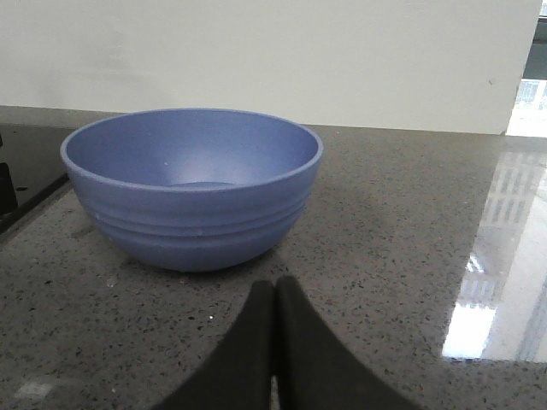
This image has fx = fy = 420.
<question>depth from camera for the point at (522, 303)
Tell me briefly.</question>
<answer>About 24.4 centimeters from the camera.</answer>
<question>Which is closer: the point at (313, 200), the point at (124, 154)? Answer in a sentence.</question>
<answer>It looks like the point at (124, 154) is nearer.</answer>
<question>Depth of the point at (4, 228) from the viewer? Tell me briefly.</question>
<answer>Around 28.7 centimeters.</answer>
